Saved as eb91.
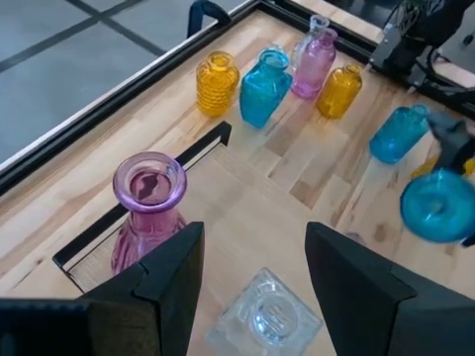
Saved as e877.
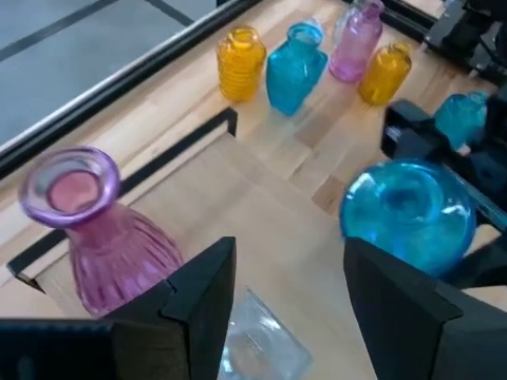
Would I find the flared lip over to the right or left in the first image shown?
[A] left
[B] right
[A]
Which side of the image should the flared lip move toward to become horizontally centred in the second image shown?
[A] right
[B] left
[A]
